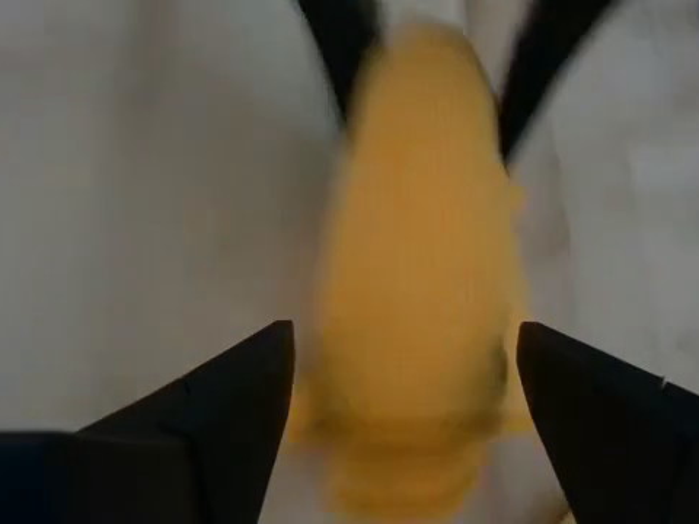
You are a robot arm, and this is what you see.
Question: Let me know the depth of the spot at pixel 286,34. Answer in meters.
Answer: about 0.188 m

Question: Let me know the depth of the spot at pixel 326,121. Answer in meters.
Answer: about 0.181 m

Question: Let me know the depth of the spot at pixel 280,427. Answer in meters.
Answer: about 0.094 m

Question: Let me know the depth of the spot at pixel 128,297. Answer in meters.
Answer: about 0.140 m

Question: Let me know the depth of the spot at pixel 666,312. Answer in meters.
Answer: about 0.209 m

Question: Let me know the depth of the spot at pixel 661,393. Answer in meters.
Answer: about 0.068 m

